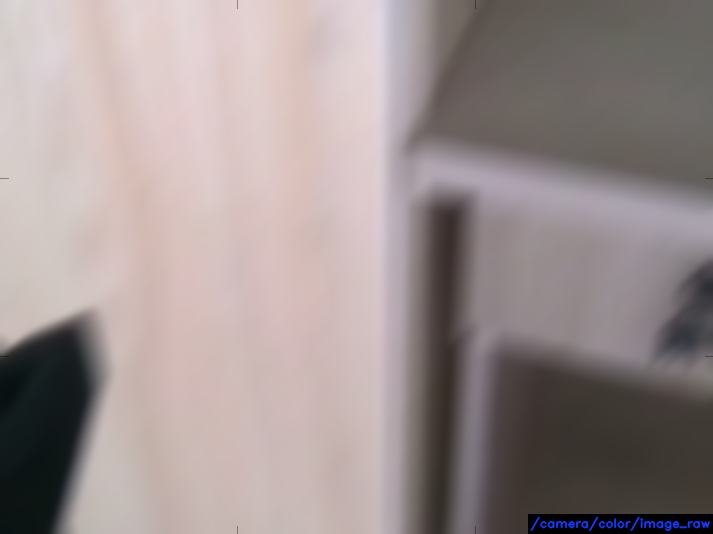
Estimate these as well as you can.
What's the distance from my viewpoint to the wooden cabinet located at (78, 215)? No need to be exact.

I'd say 636 mm.

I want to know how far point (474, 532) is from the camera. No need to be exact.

Roughly 789 mm from the viewpoint.

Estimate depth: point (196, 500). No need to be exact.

About 803 mm from the camera.

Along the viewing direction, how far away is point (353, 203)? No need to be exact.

Around 570 mm.

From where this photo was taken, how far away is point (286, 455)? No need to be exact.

Depth: 733 mm.

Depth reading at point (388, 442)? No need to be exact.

About 693 mm from the camera.

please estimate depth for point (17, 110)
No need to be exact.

I'd say 596 mm.

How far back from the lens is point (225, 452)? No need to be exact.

I'd estimate 750 mm.

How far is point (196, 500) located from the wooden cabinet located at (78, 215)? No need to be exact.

About 273 mm apart.

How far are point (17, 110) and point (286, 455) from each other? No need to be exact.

It's about 292 mm.

